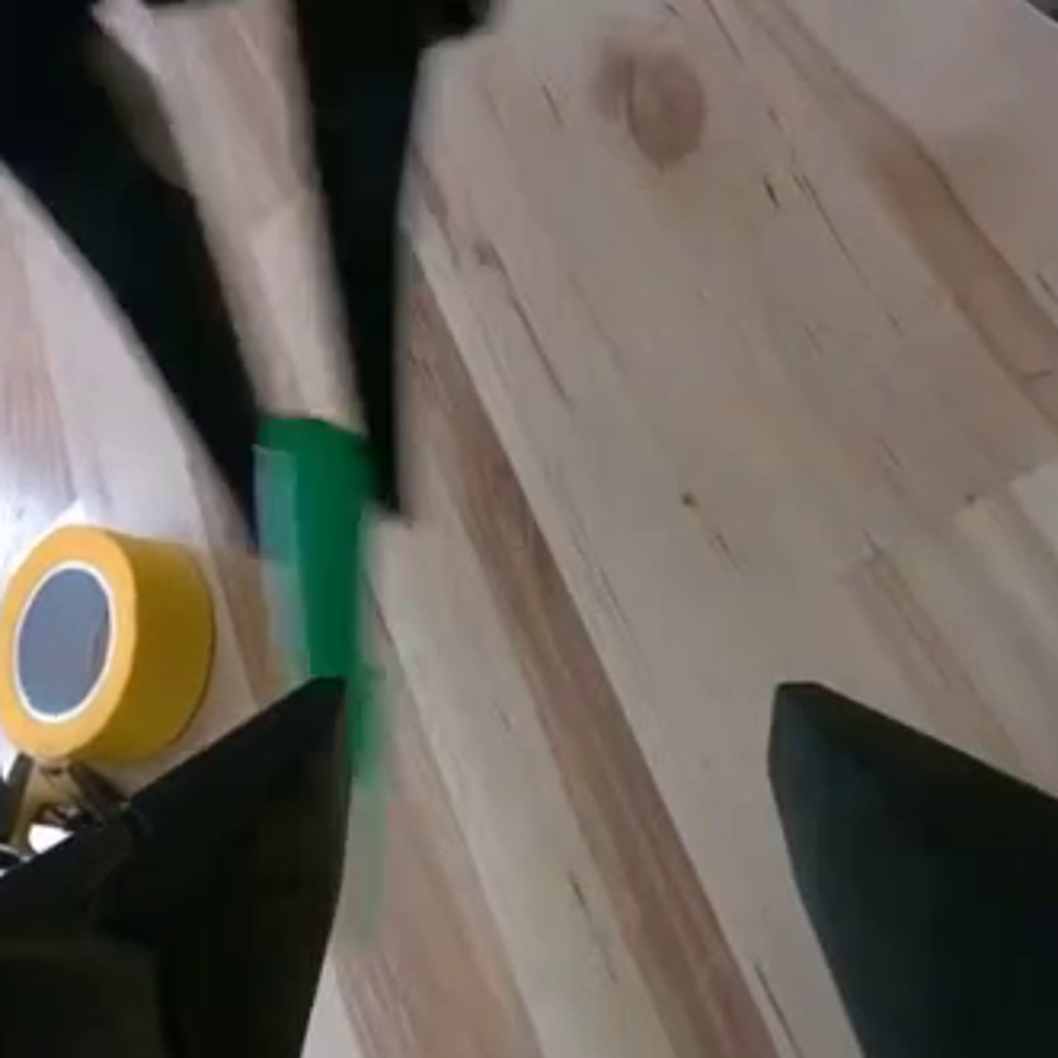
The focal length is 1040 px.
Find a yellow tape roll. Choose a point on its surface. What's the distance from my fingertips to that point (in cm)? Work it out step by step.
Where the fingertips would meet: pixel (567, 751), depth ≈ 11.0 cm
Yellow tape roll: pixel (103, 618), depth ≈ 25.9 cm
Ahead = object depth - fingertip depth = 25.9 - 11.0 = 14.9 cm
Right of the fingertips ≈ -10.2 cm
Down from the fingertips ≈ -0.7 cm
Total distance = sqrt(ahead^2 + right^2 + down^2) = sqrt(14.9^2 + (-10.2)^2 + (-0.7)^2) = 18.1 cm
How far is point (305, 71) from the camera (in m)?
0.122
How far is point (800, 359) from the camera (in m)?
0.194
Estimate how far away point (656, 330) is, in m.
0.213
